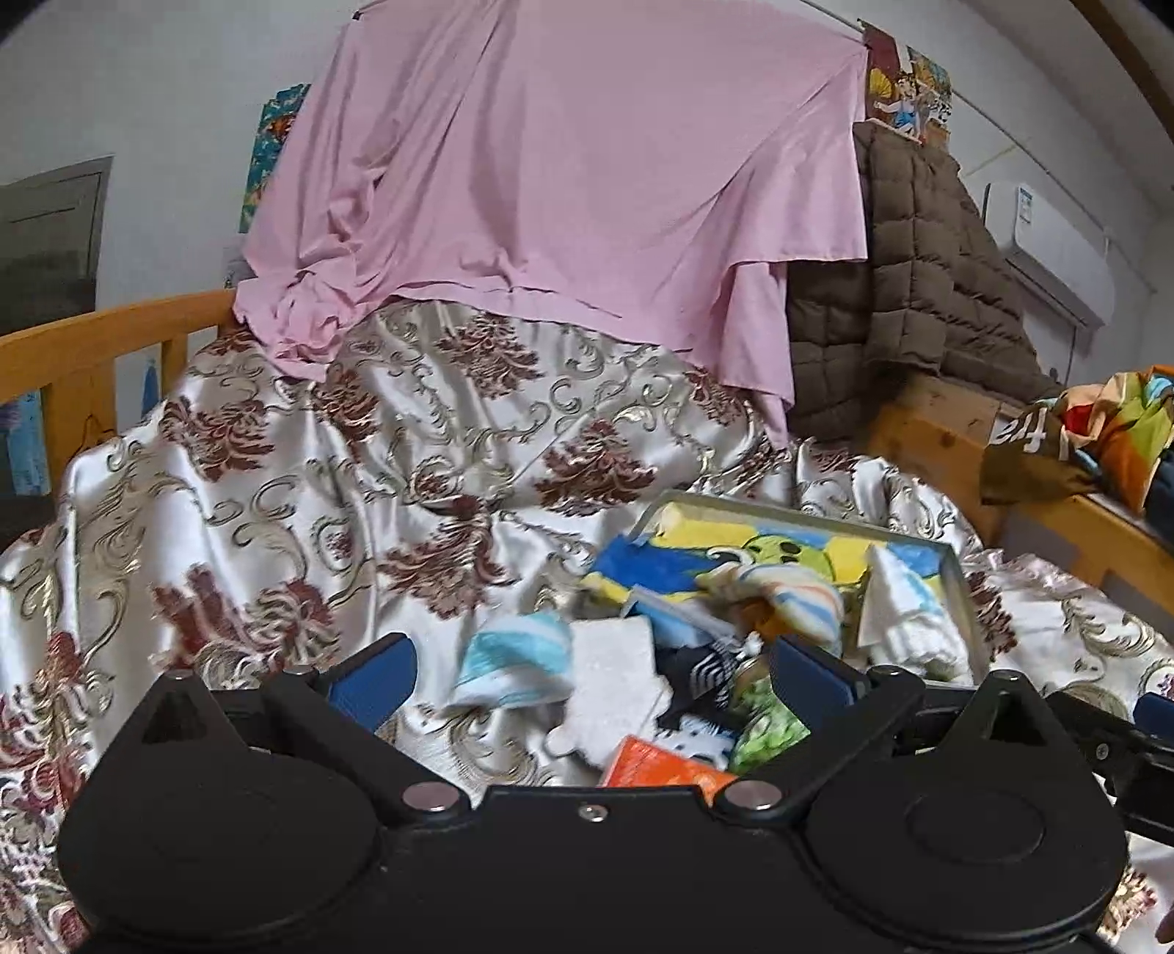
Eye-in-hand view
Find an orange-and-blue striped cloth. Give the pixel, then the depth in cm.
=> (x=792, y=594), 36.4 cm
Give a pixel on the shallow grey tray, and its distance along the optical axis in cm.
=> (x=962, y=587), 46.0 cm
Locate a blue-and-white striped cloth and estimate the distance from the camera (cm).
=> (x=514, y=657), 30.7 cm
